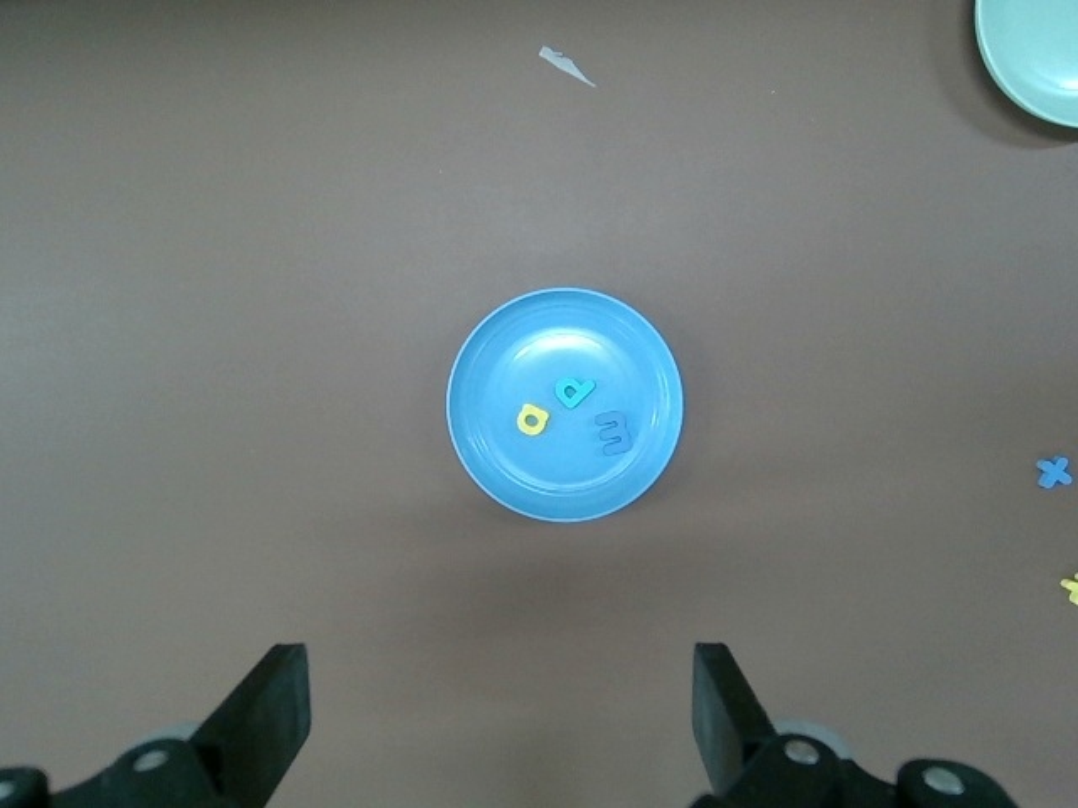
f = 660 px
Operator: What's the blue plate's width? [cm] Tell me briefly.
Robot: Best guess: 19.8 centimeters.
